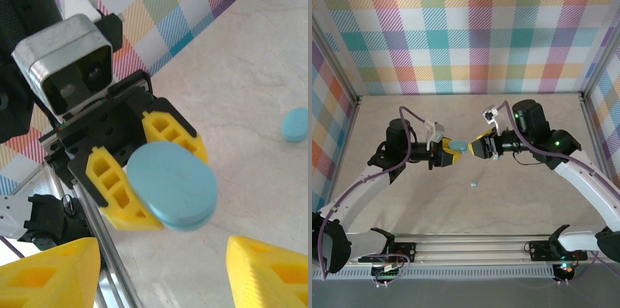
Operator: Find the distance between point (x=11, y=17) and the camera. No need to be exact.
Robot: 18 cm
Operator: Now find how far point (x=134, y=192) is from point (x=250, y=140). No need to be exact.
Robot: 37 cm
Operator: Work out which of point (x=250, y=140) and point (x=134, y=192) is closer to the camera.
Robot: point (x=134, y=192)
